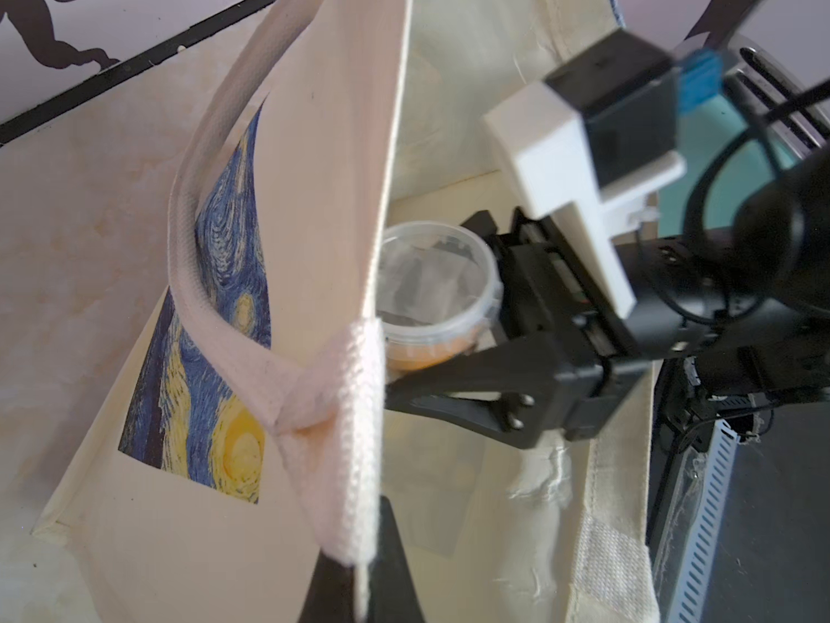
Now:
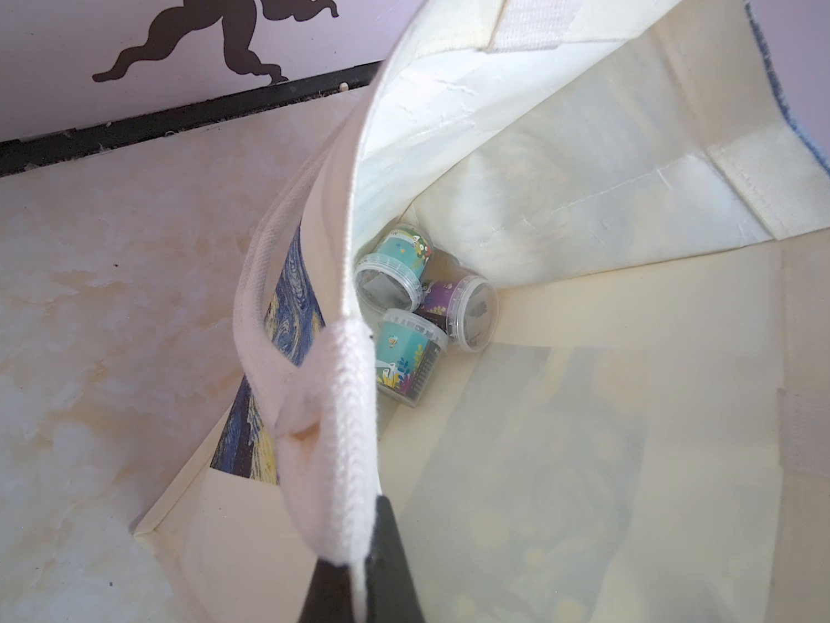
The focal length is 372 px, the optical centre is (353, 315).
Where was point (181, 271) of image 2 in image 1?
[41, 270]
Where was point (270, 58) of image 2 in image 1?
[86, 44]
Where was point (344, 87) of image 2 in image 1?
[181, 50]
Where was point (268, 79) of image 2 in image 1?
[96, 66]
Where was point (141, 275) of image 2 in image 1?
[1, 284]
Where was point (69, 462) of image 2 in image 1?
out of view
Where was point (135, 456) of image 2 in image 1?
[32, 448]
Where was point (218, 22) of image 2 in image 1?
[5, 20]
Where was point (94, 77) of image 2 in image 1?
out of view
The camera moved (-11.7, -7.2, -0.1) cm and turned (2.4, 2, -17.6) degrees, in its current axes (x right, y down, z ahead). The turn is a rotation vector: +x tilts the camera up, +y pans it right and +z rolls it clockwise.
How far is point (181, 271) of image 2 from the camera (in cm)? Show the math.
In image 1: (41, 270)
Lens distortion: small
Corrected for the turn = (41, 270) rotated by (-2.4, -2, 17.6) degrees = (48, 189)
Shift in x = 48 - 181 = -133 px
Pixels from centre = 48 - 353 = -305 px
Depth = (focal length * move right - pixels from centre * move ahead) / shift = (372 * (-11.7) - (-305) * (-0.1)) / (-133) = (-4352.4 - 30.5) / (-133) = -4382.9 / (-133) = 33.0 cm
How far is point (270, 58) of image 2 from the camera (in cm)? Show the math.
In image 1: (86, 44)
Lens distortion: small, but non-square pixels can throw off triangulation
Estimated depth ~ 40.3 cm
